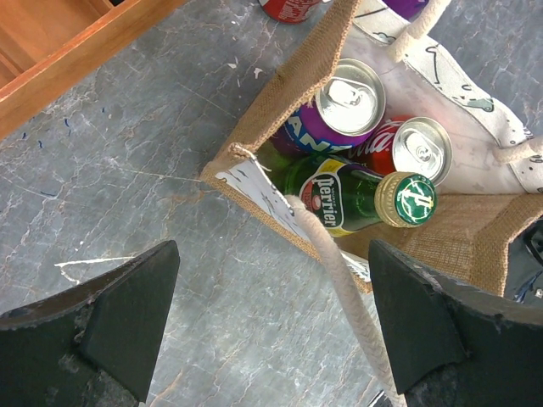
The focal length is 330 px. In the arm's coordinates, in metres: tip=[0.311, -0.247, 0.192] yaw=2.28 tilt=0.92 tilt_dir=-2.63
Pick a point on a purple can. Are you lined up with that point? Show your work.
Purple can: pixel (339, 106)
Where the gripper would land if lowered straight down: (227, 225)
Gap right in the picture ≈ 0.064 m
Gap up in the picture ≈ 0.086 m
Picture right, in the arm's axes = (cos(yaw), sin(yaw)) = (cos(2.28), sin(2.28)) = (-0.651, 0.759)
Picture up, in the arm's axes = (-sin(yaw), cos(yaw)) = (-0.759, -0.651)
Move = gap right × picture right + gap up × picture up = 0.064 × (-0.651, 0.759) + 0.086 × (-0.759, -0.651) = (-0.107, -0.007) m
Goal = tip + move = (0.311, -0.247) + (-0.107, -0.007) = (0.204, -0.254) m
Distance to move = √((-0.107)² + (-0.007)²) = 0.107 m
Lined up (within 0.02 m)? 0.107 ≥ 0.02, so no
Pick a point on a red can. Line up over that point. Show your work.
Red can: pixel (416, 148)
Where the gripper would land if lowered straight down: (227, 225)
Gap right in the picture ≈ 0.126 m
Gap up in the picture ≈ 0.059 m
Picture right, in the arm's axes = (cos(yaw), sin(yaw)) = (cos(2.28), sin(2.28)) = (-0.651, 0.759)
Picture up, in the arm's axes = (-sin(yaw), cos(yaw)) = (-0.759, -0.651)
Move = gap right × picture right + gap up × picture up = 0.126 × (-0.651, 0.759) + 0.059 × (-0.759, -0.651) = (-0.127, 0.057) m
Goal = tip + move = (0.311, -0.247) + (-0.127, 0.057) = (0.184, -0.190) m
Distance to move = √((-0.127)² + 0.057²) = 0.139 m
Already lined up (within 0.02 m)? 0.139 ≥ 0.02, so no
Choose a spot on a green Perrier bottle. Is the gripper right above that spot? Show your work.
Green Perrier bottle: pixel (348, 191)
Where the gripper would land if lowered straight down: (227, 225)
Gap right in the picture ≈ 0.057 m
Gap up in the picture ≈ 0.026 m
Picture right, in the arm's axes = (cos(yaw), sin(yaw)) = (cos(2.28), sin(2.28)) = (-0.651, 0.759)
Picture up, in the arm's axes = (-sin(yaw), cos(yaw)) = (-0.759, -0.651)
Move = gap right × picture right + gap up × picture up = 0.057 × (-0.651, 0.759) + 0.026 × (-0.759, -0.651) = (-0.057, 0.026) m
Goal = tip + move = (0.311, -0.247) + (-0.057, 0.026) = (0.254, -0.221) m
Distance to move = √((-0.057)² + 0.026²) = 0.063 m
Lined up (within 0.02 m)? 0.063 ≥ 0.02, so no
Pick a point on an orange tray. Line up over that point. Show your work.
Orange tray: pixel (59, 51)
Where the gripper would land if lowered straight down: (227, 225)
Gap right in the picture ≈ -0.127 m
Gap up in the picture ≈ 0.133 m
Picture right, in the arm's axes = (cos(yaw), sin(yaw)) = (cos(2.28), sin(2.28)) = (-0.651, 0.759)
Picture up, in the arm's axes = (-sin(yaw), cos(yaw)) = (-0.759, -0.651)
Move = gap right × picture right + gap up × picture up = -0.127 × (-0.651, 0.759) + 0.133 × (-0.759, -0.651) = (-0.018, -0.183) m
Goal = tip + move = (0.311, -0.247) + (-0.018, -0.183) = (0.293, -0.430) m
Distance to move = √((-0.018)² + (-0.183)²) = 0.184 m
Already lined up (within 0.02 m)? 0.184 ≥ 0.02, so no
